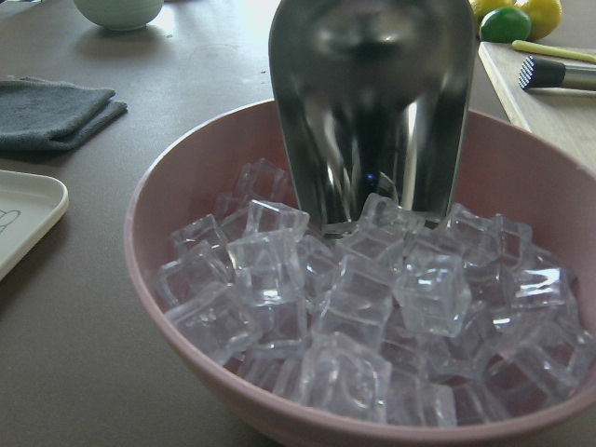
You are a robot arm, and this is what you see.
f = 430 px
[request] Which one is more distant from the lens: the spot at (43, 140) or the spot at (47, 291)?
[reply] The spot at (43, 140).
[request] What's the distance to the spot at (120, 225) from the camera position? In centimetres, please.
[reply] 30.4 cm.
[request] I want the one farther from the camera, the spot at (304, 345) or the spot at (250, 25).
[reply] The spot at (250, 25).
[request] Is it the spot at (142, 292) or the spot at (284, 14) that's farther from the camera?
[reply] The spot at (284, 14).
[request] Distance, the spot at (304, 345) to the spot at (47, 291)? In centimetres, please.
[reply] 18.3 cm.
